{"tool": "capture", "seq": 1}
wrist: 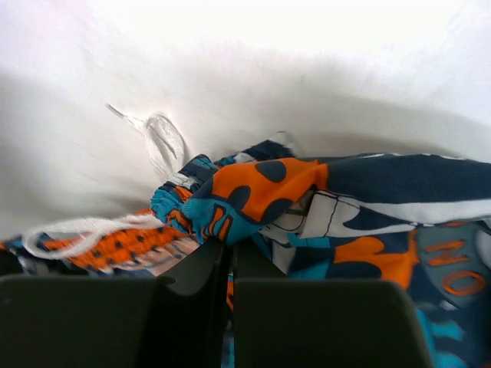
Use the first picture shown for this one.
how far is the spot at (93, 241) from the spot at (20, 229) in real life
12.4 centimeters
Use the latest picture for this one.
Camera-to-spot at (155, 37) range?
17.2 centimeters
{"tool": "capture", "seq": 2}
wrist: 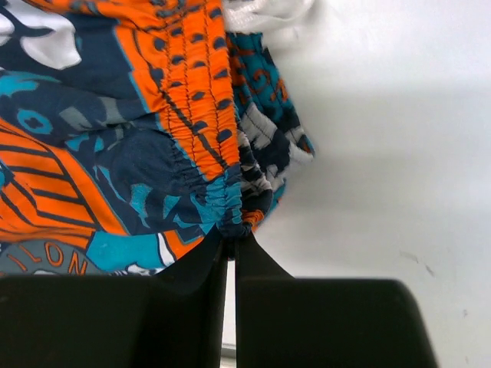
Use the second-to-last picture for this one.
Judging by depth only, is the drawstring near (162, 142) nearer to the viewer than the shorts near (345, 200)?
no
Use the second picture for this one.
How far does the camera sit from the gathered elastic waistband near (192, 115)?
15.3 centimeters
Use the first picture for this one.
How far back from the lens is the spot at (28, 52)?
19.6 centimeters
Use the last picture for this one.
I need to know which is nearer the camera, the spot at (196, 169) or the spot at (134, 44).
the spot at (196, 169)
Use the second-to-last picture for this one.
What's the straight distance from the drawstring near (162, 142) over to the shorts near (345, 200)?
12.2 centimeters
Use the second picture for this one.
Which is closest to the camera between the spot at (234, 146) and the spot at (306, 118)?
the spot at (234, 146)
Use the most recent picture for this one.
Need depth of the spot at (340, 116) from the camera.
20.4 centimeters
